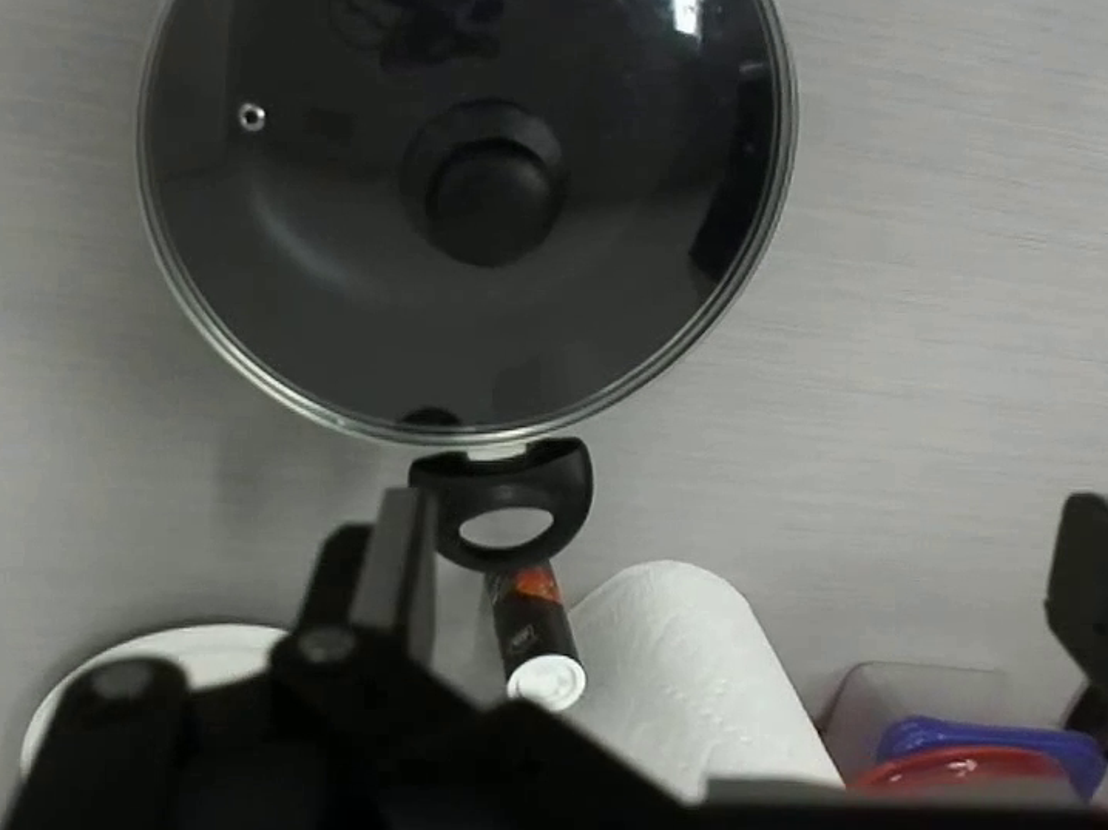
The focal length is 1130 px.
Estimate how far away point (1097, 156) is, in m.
0.59
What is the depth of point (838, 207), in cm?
58.3
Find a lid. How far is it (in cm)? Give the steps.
Location: (355, 278)
Edges: (138, 147), (793, 147)
Size in the image = 793 − 138 = 655 px
Physical size ≈ 24.6 cm
Depth = focal length × physical size ÷ size in the image = 1130 × 24.6 ÷ 655 = 42.4 cm
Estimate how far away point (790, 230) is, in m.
0.59
